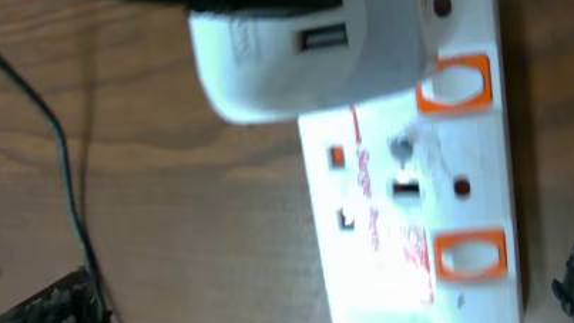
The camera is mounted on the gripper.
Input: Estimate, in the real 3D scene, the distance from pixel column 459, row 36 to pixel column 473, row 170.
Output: 39mm
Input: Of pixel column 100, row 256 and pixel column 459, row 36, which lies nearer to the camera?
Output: Pixel column 459, row 36
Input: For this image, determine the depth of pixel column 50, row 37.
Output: 248mm
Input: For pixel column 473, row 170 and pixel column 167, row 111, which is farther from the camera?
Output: Pixel column 167, row 111
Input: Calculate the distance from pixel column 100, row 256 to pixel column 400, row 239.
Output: 198mm
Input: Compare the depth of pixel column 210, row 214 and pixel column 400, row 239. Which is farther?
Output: Pixel column 210, row 214
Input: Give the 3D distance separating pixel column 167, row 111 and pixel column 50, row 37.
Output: 85mm
